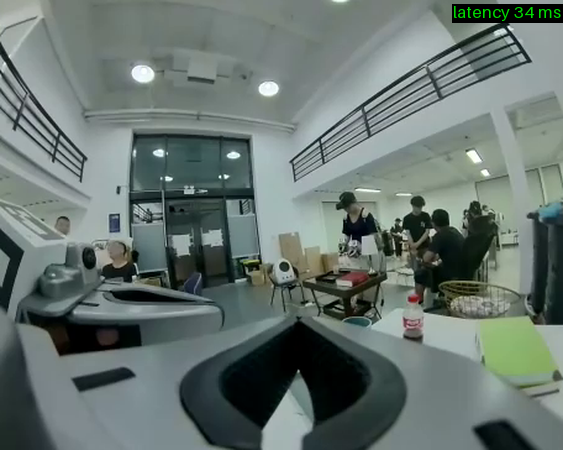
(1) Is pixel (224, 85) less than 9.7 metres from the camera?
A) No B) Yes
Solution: B
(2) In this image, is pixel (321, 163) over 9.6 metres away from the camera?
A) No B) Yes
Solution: A
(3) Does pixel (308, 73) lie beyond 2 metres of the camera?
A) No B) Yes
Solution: B
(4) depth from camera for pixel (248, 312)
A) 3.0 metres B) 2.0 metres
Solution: A
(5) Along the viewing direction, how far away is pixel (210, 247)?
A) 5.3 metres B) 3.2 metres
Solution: A
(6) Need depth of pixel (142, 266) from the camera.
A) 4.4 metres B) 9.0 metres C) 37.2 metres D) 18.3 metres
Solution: A
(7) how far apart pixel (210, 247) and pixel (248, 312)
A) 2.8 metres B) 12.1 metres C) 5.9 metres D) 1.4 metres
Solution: A
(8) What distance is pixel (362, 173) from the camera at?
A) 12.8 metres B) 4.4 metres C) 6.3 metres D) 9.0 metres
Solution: B
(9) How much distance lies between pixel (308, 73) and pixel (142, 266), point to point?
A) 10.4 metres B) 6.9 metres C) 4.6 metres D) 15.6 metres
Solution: B
